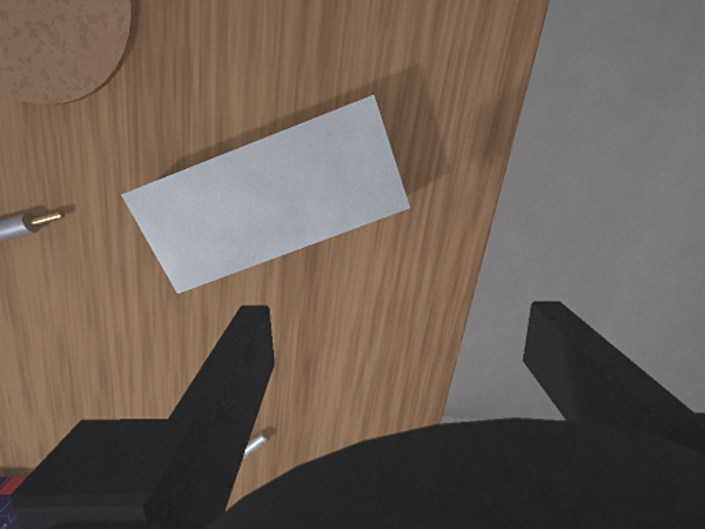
Prompt: Which way is the spot at pixel x=456, y=157 from the gripper, left or right?
Response: right

Prompt: Relative to the gripper, where exactly is the plug at pixel x=25, y=225: left/right, above/below, ahead/behind?
Response: left by 18.6 centimeters / up by 1.4 centimeters / forward by 8.8 centimeters

Prompt: For alignment with the block at pixel x=271, y=196, would you move the gripper left or right?
Response: left

Prompt: Test item: indicate whether the spot at pixel x=30, y=252 is located left or right of the gripper.
Response: left

